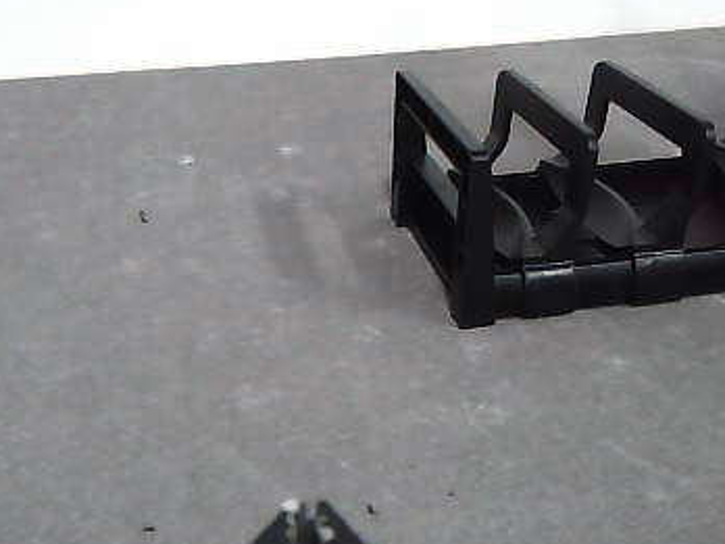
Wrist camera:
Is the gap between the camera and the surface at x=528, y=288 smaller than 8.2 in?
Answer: No.
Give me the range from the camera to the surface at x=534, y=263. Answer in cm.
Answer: 41.9
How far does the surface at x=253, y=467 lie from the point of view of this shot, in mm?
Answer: 329
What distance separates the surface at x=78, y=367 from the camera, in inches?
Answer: 15.0
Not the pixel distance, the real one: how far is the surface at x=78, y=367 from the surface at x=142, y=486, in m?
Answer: 0.083
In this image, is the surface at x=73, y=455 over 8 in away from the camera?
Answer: Yes.
